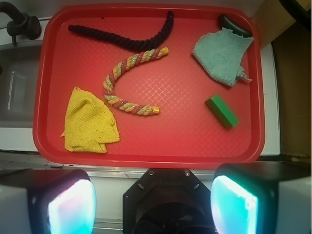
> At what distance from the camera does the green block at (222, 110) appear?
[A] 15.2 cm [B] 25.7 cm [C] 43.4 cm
[B] 25.7 cm
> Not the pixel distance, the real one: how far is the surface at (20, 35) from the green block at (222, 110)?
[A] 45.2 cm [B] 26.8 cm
[A] 45.2 cm
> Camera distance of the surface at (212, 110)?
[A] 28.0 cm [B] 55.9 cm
[A] 28.0 cm
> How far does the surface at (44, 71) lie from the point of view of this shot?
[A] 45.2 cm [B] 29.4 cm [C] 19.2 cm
[B] 29.4 cm
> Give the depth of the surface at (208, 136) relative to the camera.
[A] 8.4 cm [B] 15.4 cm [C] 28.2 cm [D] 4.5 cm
[C] 28.2 cm
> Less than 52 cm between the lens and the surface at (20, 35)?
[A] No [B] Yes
[B] Yes
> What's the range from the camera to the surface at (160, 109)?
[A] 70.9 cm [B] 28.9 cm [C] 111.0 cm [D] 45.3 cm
[B] 28.9 cm
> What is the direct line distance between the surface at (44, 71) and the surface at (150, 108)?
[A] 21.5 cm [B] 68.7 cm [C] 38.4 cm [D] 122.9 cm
[A] 21.5 cm
